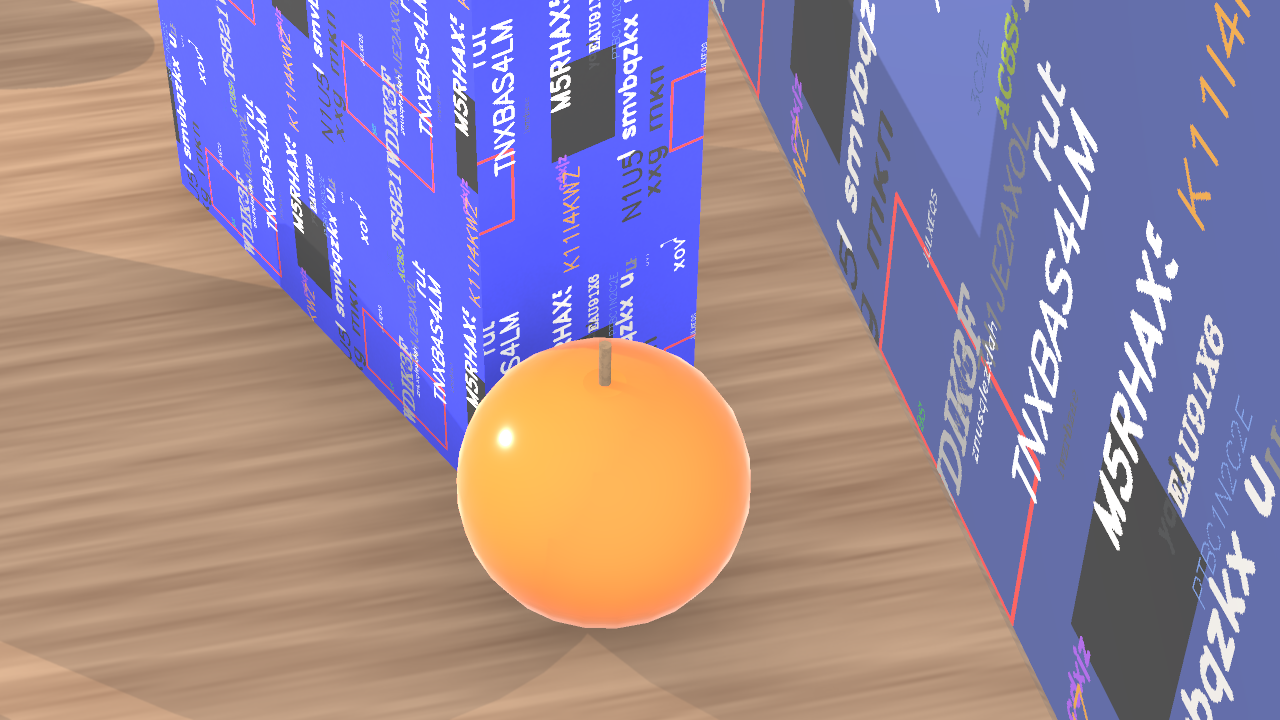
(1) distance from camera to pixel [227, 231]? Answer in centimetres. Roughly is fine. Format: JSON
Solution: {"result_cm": 63}
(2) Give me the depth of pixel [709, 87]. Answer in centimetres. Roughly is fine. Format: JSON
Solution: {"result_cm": 68}
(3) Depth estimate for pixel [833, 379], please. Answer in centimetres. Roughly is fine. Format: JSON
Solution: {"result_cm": 59}
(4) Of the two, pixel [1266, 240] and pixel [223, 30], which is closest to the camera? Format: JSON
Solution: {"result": "pixel [1266, 240]"}
